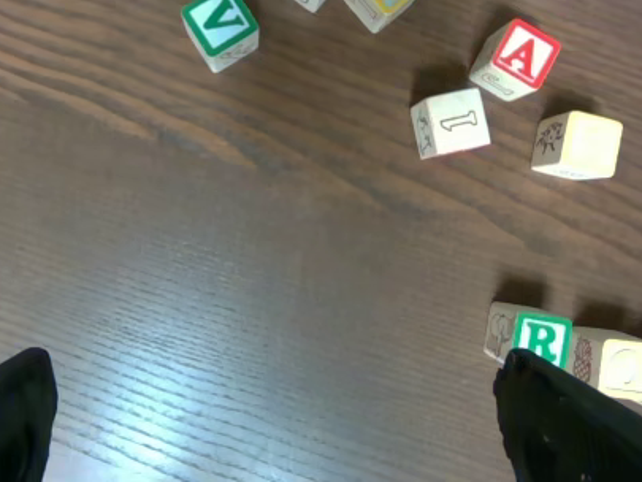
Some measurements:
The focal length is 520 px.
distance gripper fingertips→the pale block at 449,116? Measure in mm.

207

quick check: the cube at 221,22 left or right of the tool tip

left

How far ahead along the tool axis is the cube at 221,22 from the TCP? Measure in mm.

203

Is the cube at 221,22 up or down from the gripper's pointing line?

up

